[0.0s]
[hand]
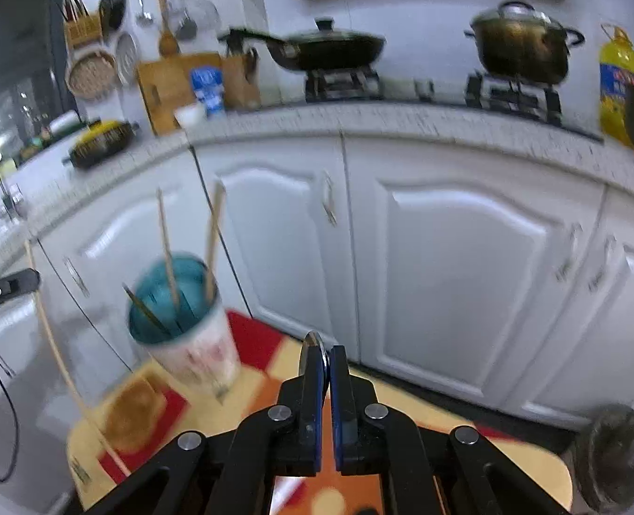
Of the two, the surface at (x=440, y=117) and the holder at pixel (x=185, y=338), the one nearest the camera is the holder at pixel (x=185, y=338).
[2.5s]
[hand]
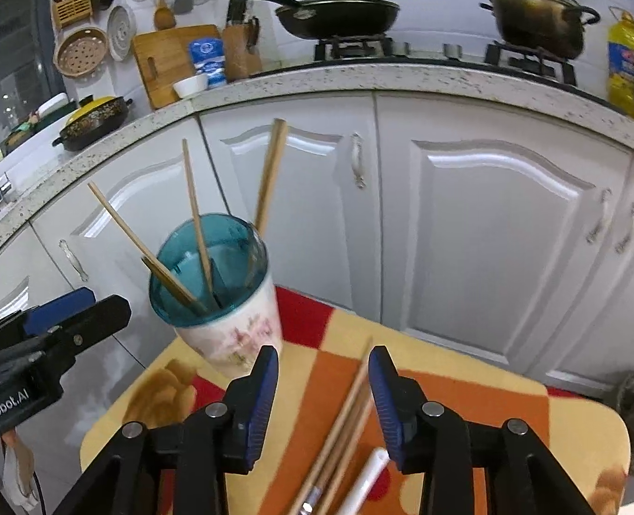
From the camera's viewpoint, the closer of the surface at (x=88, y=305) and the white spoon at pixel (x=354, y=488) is the surface at (x=88, y=305).
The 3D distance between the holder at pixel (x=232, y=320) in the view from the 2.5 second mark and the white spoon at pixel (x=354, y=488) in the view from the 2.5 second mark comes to 0.18m.
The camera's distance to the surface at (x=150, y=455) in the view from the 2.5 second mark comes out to 0.06m.
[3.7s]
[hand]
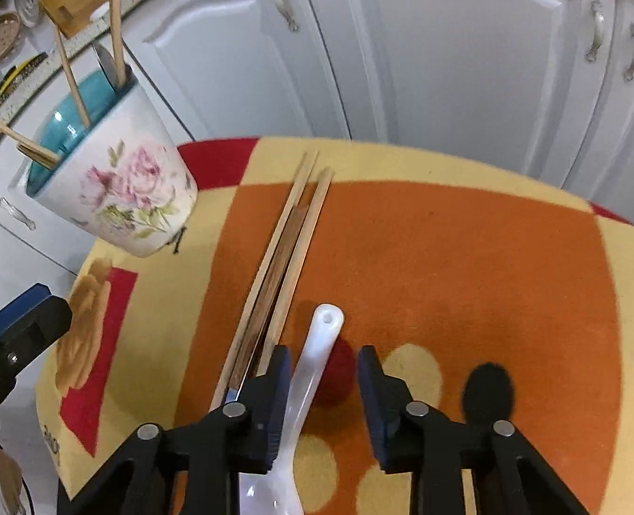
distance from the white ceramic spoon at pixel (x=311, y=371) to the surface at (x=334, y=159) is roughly 0.15m
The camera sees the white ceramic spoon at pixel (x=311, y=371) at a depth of 0.13m.
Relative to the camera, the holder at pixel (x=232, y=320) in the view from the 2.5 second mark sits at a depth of 0.22m.
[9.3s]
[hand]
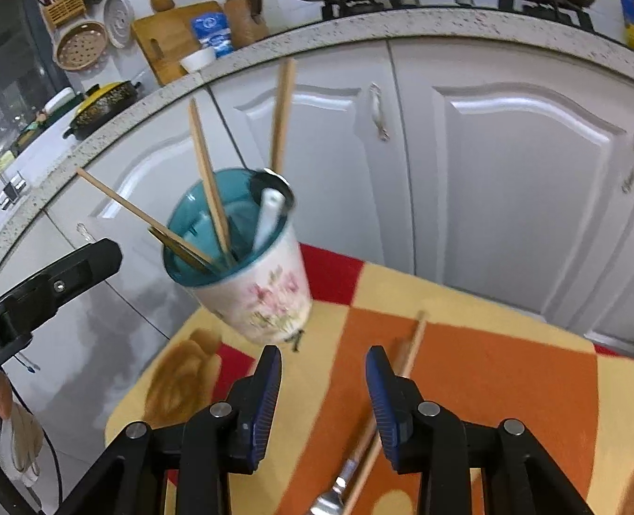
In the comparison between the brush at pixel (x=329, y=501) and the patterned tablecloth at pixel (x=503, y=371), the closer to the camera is the brush.
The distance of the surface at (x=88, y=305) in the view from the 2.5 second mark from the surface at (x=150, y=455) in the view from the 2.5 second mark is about 0.15m.
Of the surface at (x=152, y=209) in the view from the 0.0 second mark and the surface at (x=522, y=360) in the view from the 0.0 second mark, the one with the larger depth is the surface at (x=152, y=209) in the view from the 0.0 second mark.
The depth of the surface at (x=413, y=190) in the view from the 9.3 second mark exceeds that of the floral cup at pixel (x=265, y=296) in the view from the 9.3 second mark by 0.31m.
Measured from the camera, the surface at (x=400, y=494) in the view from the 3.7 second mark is 0.09m away.
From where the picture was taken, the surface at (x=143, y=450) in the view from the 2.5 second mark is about 0.05m away.
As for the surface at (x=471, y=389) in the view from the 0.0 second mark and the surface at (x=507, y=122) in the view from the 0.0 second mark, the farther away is the surface at (x=471, y=389) in the view from the 0.0 second mark.
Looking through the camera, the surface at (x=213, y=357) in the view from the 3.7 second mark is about 0.15m away.
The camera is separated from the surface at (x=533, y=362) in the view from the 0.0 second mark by 0.47m.
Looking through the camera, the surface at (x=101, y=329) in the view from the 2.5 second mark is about 0.11m away.
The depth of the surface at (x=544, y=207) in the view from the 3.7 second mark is 0.14m.
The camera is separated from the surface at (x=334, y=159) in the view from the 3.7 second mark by 0.20m.
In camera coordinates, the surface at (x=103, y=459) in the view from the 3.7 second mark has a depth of 0.13m.
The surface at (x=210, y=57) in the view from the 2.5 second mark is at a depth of 0.73m.
